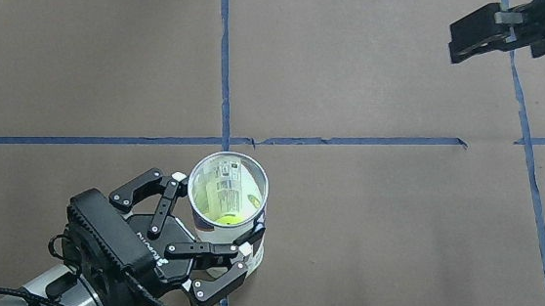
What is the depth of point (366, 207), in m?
0.86
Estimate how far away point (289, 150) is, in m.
0.89
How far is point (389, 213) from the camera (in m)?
0.86
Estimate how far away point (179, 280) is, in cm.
61.8
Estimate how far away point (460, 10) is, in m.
0.97
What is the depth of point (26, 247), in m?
0.85
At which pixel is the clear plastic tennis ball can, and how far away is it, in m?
(228, 185), 0.714 m
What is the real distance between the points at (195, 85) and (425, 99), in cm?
31.1
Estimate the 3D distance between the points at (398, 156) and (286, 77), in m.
0.19
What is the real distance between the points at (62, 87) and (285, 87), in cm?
30.2
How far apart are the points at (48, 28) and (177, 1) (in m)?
0.18
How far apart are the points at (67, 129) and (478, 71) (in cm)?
56.1
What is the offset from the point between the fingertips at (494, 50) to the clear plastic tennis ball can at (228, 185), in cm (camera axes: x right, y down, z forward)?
-26.9, 13.4, 2.6
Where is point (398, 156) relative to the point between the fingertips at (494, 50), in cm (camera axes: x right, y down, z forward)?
-4.9, 8.8, 20.5
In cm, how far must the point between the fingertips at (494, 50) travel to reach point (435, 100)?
23.6
